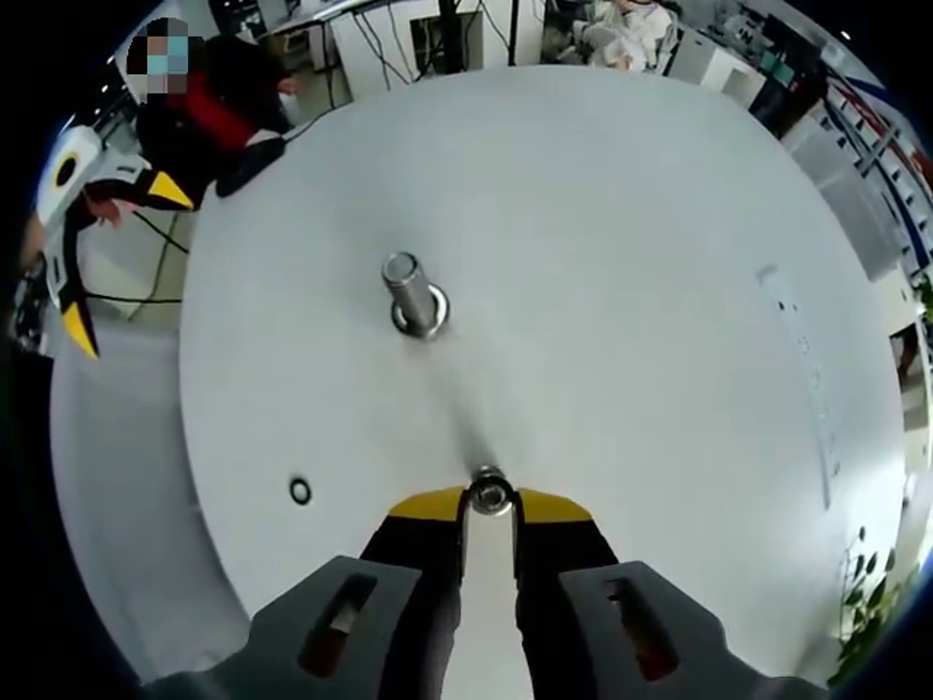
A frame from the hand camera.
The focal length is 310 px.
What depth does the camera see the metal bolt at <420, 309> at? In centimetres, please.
Depth: 16.3 cm.
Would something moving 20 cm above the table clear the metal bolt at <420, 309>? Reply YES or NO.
YES
